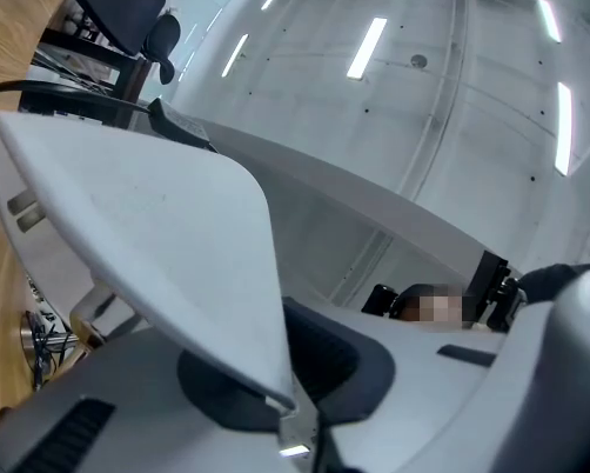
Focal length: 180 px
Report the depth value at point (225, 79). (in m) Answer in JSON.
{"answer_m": 3.422}
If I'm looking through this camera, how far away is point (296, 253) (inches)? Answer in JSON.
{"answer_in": 113.9}
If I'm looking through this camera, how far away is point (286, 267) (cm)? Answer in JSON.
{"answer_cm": 299.3}
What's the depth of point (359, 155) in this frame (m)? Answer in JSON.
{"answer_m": 2.481}
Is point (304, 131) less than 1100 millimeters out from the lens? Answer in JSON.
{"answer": false}
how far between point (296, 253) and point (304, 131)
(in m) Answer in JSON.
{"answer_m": 2.164}
